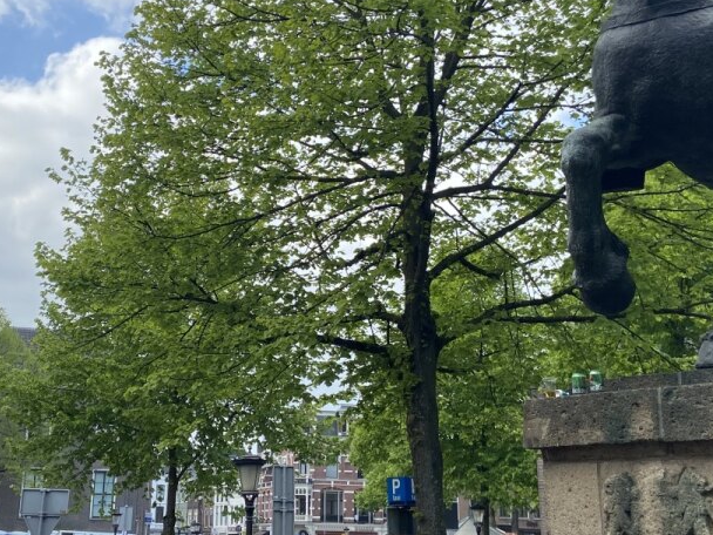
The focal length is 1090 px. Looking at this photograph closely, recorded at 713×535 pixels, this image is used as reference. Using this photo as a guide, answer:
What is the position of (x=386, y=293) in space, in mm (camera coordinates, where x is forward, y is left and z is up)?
(13944, -374, -336)

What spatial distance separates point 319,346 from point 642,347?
381cm

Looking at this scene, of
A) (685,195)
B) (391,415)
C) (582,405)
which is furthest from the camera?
(391,415)

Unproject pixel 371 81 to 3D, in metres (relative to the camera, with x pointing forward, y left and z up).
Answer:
(11.99, -0.16, 2.05)

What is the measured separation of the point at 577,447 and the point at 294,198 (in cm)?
914

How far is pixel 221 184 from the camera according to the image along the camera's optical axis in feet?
45.1

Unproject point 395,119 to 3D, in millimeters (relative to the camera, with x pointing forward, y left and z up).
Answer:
(12666, -449, 1723)

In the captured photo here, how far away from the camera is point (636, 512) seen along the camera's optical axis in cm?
459

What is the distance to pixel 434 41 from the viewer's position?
41.5 ft

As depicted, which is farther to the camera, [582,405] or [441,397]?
[441,397]

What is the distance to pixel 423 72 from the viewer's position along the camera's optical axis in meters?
12.8

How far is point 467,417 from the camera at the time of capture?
17670 millimetres

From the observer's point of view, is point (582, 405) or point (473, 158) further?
point (473, 158)

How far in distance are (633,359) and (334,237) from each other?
13.2ft

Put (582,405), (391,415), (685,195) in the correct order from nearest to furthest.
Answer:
(582,405)
(685,195)
(391,415)

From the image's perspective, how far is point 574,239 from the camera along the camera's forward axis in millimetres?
5125

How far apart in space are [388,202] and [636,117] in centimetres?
870

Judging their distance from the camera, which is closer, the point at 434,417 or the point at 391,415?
the point at 434,417

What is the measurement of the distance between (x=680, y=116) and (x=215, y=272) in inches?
352

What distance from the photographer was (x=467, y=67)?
13219mm

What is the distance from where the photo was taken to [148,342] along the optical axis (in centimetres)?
1460

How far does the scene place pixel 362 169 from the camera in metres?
13.6

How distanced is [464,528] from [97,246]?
41.5 m
